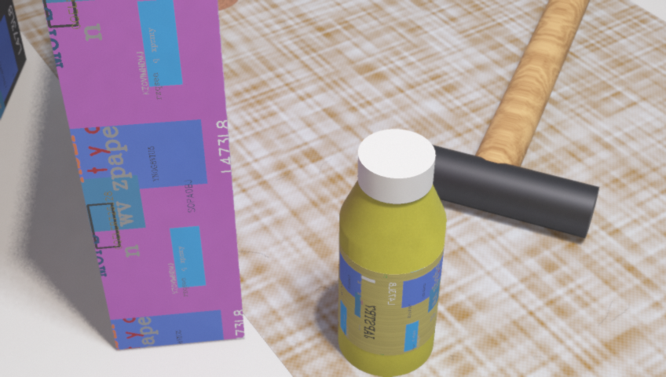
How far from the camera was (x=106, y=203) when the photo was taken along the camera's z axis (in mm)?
404

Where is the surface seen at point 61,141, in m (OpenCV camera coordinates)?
(-0.154, -0.026, 0.576)

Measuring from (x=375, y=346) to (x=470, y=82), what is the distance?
0.233m

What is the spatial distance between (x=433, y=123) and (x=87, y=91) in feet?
0.873

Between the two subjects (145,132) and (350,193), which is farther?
(350,193)

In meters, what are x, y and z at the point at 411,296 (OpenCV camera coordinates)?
(0.033, 0.045, 0.419)

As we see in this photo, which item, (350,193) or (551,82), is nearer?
(350,193)

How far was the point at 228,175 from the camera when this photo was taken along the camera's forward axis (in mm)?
402

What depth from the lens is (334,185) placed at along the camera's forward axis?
548mm

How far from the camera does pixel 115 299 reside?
1.445ft

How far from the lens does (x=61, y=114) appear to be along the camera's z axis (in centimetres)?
59.6

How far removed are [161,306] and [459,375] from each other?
0.445ft

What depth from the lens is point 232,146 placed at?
57.3cm

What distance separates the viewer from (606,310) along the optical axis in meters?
0.482

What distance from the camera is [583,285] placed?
0.494 meters

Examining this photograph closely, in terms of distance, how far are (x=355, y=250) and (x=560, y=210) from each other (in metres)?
0.143

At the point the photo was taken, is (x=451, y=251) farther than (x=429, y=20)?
No
